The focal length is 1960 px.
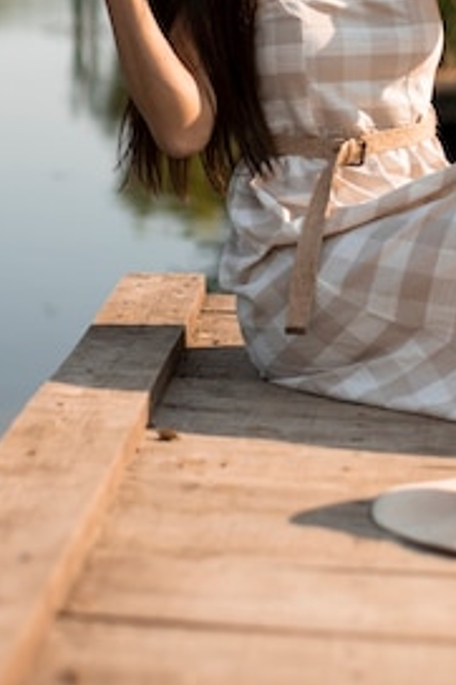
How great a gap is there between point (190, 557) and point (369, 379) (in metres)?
0.87

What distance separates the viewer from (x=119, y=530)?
2.35m

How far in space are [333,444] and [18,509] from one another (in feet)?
2.22

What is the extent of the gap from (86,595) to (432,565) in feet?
1.28

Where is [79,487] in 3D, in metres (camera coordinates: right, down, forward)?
(-0.17, 0.17, 2.34)

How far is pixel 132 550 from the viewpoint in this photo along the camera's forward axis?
2275 mm

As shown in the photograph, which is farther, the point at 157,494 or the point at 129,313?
the point at 129,313

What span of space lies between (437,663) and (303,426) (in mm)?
997

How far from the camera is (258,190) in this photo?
10.6 feet

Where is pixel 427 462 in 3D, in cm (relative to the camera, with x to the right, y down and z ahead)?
(27, 16, 270)

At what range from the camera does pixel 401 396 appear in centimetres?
300

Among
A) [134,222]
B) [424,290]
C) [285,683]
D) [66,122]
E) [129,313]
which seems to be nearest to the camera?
[285,683]

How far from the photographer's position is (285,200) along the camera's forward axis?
10.4ft

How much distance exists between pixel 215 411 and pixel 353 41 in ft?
2.14

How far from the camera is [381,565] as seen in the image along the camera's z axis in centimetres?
222

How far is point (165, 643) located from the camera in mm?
1976

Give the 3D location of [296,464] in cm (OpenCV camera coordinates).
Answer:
(9, 16, 267)

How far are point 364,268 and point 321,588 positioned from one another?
3.16ft

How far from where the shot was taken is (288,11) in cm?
316

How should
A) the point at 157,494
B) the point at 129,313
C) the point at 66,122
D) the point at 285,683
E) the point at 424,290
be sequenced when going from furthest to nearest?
the point at 66,122 → the point at 129,313 → the point at 424,290 → the point at 157,494 → the point at 285,683

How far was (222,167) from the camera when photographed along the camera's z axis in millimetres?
3262

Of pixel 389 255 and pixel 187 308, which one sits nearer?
pixel 389 255

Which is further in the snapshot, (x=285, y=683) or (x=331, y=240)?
(x=331, y=240)
